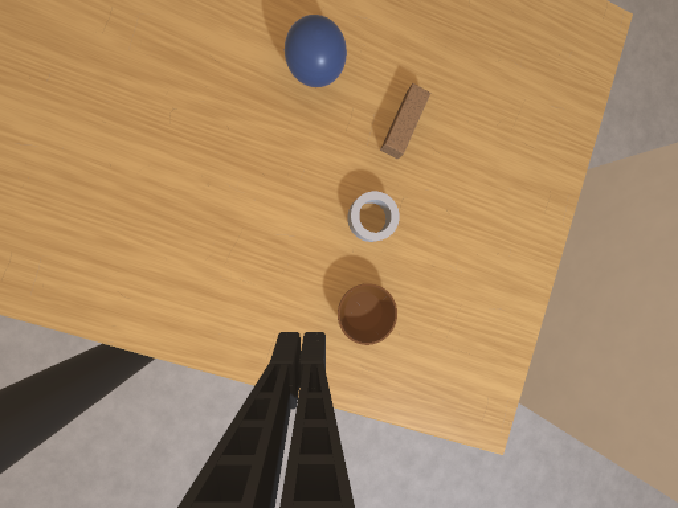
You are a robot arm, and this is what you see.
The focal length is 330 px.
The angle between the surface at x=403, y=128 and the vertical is 90°.
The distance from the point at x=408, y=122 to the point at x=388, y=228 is 106 millimeters.
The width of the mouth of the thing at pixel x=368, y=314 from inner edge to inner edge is 54 millimeters.
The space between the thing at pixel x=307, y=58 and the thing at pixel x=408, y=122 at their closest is 66 millimeters.
